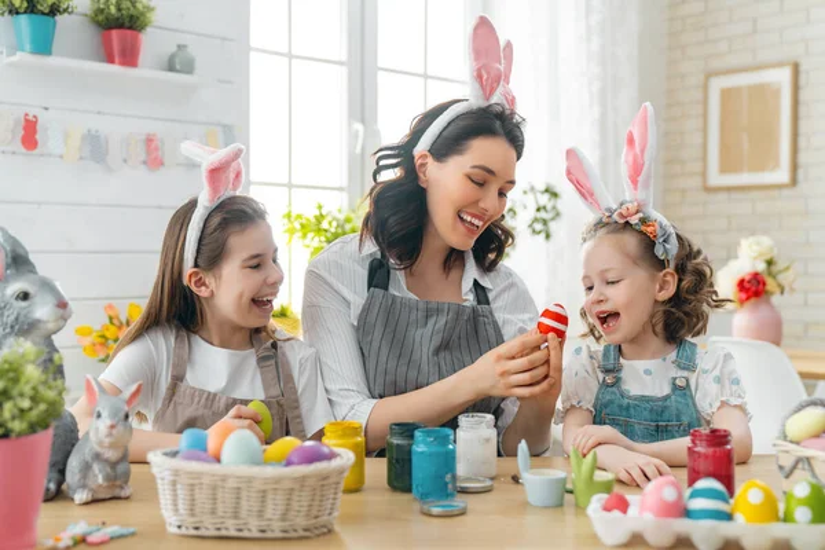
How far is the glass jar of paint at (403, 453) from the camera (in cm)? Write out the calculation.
Opposite edges: (406, 422), (395, 491)
Actual span: about 11.1 cm
Span in pixels = sqrt((406 - 395)^2 + (491 - 422)^2) = 70 px
Focal length: about 950 px
Distance = focal length * actual span / span in pixels = 950 * 11.1 / 70 = 150.6 cm
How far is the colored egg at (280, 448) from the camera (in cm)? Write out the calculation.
Opposite edges: (265, 463), (292, 436)
Actual span: about 5.3 cm
Span in pixels = sqrt((292 - 265)^2 + (463 - 436)^2) = 38 px
Distance = focal length * actual span / span in pixels = 950 * 5.3 / 38 = 132.5 cm
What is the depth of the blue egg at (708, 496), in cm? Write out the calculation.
Opposite edges: (685, 499), (731, 499)
Actual span: about 6.0 cm
Span in pixels = 731 - 685 = 46 px
Distance = focal length * actual span / span in pixels = 950 * 6.0 / 46 = 123.9 cm
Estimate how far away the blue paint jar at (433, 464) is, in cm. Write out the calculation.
Opposite edges: (433, 427), (433, 501)
Actual span: about 11.2 cm
Span in pixels = 501 - 427 = 74 px
Distance = focal length * actual span / span in pixels = 950 * 11.2 / 74 = 143.8 cm
